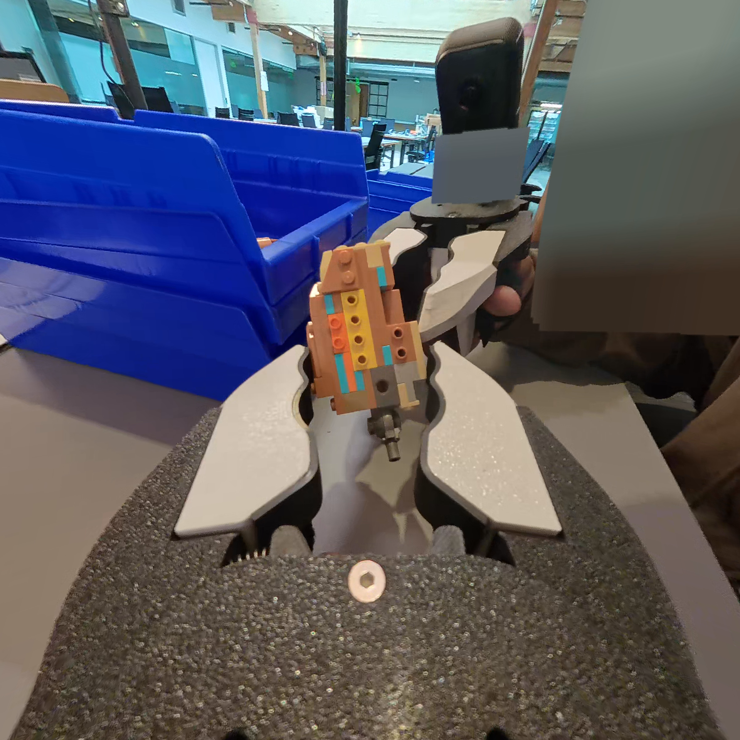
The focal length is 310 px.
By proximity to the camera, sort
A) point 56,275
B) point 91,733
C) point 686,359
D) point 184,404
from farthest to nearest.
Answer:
point 686,359, point 184,404, point 56,275, point 91,733

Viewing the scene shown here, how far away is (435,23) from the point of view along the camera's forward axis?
4.829 m

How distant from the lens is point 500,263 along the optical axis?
0.156 metres

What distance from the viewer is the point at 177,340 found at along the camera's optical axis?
0.697 ft

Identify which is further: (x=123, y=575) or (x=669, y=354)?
(x=669, y=354)

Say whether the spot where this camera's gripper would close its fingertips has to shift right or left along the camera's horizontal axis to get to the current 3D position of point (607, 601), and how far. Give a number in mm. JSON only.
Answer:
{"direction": "right", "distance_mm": 40}

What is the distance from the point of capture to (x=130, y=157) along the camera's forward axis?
139mm

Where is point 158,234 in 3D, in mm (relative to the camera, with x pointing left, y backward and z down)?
(110, -162, -71)

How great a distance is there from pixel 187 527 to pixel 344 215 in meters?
0.249

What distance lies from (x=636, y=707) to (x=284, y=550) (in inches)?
2.07

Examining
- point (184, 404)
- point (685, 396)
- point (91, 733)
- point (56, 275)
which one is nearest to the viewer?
point (91, 733)

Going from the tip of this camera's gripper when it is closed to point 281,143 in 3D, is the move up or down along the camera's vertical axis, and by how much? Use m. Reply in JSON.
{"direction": "up", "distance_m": 0.211}

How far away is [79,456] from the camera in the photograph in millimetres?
207

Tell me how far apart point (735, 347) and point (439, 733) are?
0.356m

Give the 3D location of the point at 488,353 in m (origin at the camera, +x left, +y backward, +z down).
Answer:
(-0.130, -0.341, -0.018)

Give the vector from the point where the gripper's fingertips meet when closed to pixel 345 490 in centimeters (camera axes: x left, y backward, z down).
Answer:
(1.5, -5.9, 8.9)

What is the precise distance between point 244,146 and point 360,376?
1.048ft

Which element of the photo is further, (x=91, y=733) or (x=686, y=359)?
(x=686, y=359)

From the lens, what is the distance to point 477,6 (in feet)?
15.335

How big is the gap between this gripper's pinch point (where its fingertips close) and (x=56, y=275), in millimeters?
216

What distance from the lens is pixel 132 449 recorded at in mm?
214

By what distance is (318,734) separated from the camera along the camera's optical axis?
0.036 metres

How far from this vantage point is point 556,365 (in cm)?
33.3

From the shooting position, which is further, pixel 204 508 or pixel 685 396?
pixel 685 396

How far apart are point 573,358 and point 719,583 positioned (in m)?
0.193

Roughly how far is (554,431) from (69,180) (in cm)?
35.3

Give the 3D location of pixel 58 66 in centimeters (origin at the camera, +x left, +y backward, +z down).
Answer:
(488.1, -486.3, -475.4)
